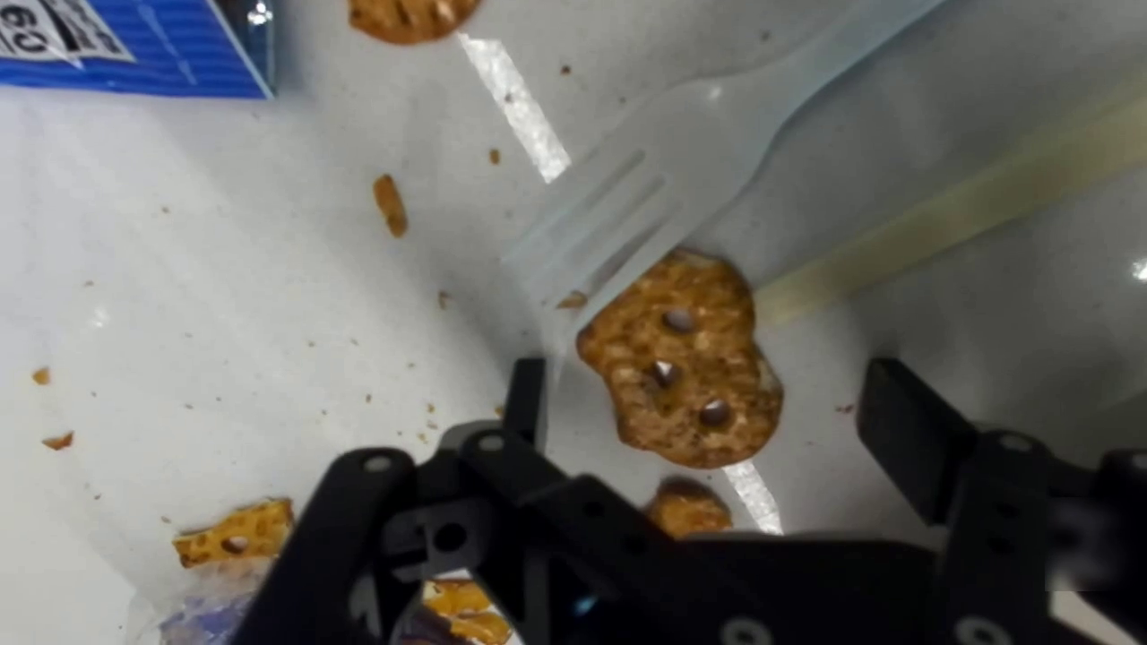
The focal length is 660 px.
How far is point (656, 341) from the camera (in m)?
0.154
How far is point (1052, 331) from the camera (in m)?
0.152
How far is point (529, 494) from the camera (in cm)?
9.9
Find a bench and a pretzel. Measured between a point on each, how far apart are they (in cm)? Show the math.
Bench: at (260, 270), depth ≈ 15.6 cm
Pretzel: at (694, 356), depth ≈ 15.6 cm
Difference across the image ≈ 10.5 cm
Depth difference = 15.6 - 15.6 = 0.0 cm
Distance = √(difference across the image² + depth difference²) = √(10.5² + 0.0²) = 10.5 cm
